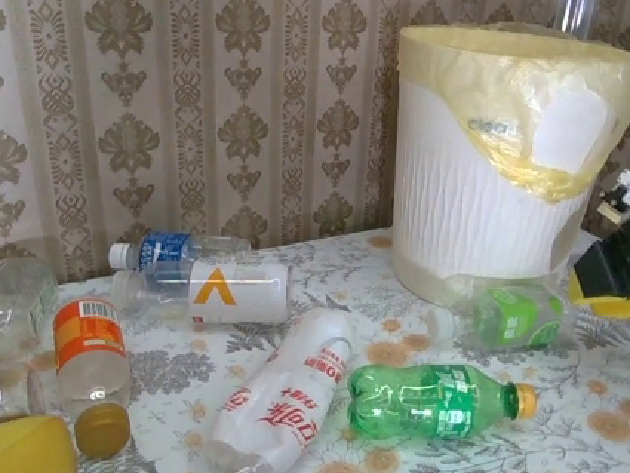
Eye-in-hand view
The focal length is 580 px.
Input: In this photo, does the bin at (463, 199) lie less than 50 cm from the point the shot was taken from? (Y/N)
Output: N
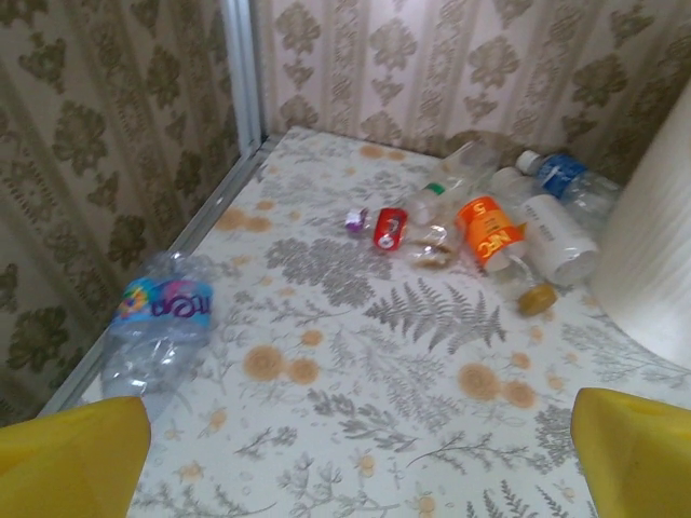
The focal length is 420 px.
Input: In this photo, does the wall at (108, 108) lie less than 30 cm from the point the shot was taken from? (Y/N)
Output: N
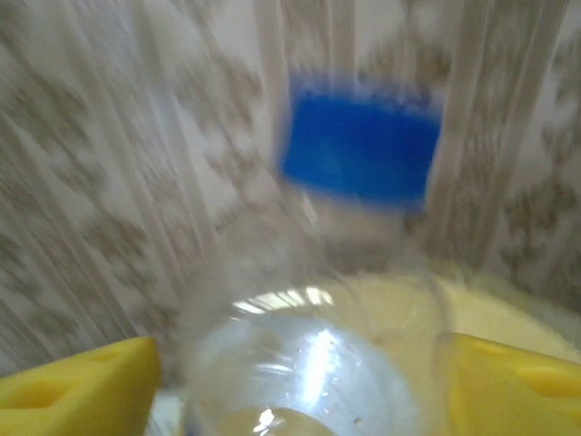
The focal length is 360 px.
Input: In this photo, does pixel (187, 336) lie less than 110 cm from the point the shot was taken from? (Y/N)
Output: Y
